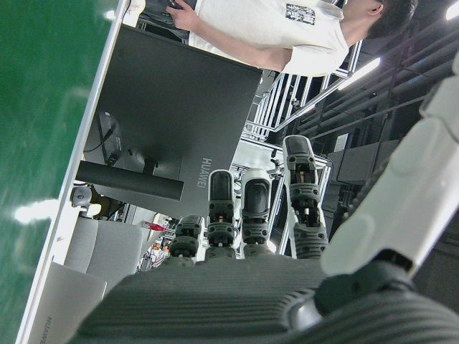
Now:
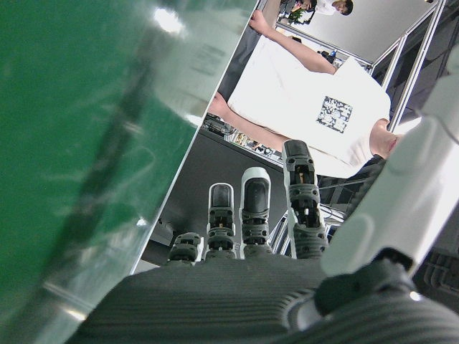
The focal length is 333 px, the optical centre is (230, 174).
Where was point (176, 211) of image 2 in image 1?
[145, 137]
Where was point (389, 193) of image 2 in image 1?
moved
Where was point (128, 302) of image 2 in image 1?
on the gripper
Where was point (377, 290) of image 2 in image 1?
on the gripper
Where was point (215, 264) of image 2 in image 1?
on the gripper
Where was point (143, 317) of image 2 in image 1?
on the gripper
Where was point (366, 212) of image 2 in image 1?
on the gripper
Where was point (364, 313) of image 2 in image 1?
on the gripper
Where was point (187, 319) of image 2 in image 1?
on the gripper
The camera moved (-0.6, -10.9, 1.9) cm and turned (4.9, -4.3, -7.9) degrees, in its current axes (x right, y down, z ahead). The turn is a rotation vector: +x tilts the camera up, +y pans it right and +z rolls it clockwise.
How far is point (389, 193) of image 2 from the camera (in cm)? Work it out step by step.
Same point in image 1: it moved, so can't triangulate
Depth by eye ≈ 7.3 cm
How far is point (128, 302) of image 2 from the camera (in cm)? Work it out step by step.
Same point in image 1: it moves with the camera, so can't triangulate
Depth by eye ≈ 7.8 cm
